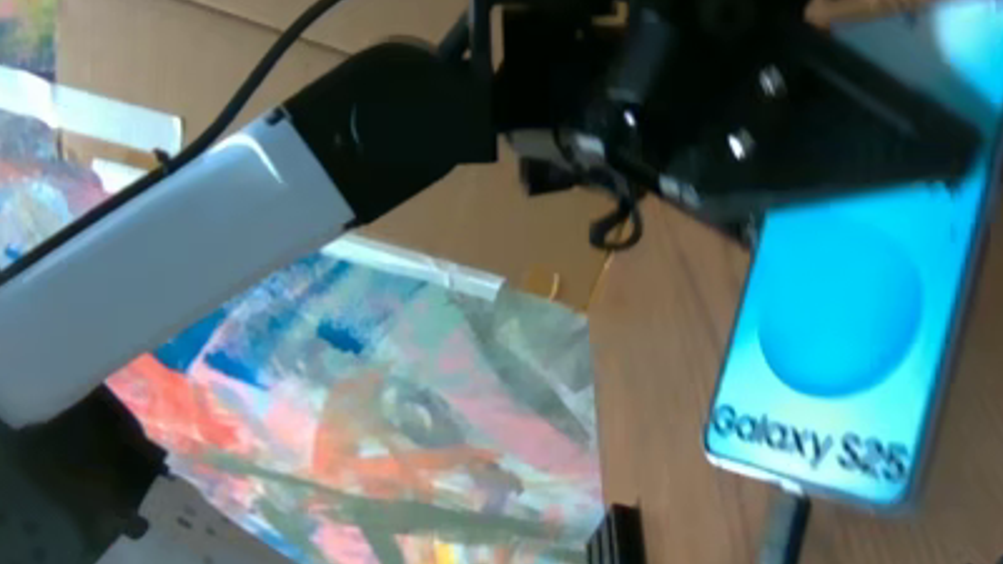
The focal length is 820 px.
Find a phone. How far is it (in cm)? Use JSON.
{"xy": [858, 287], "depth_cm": 22.2}
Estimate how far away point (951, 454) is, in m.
0.342
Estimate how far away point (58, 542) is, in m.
0.345
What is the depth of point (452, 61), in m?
0.306
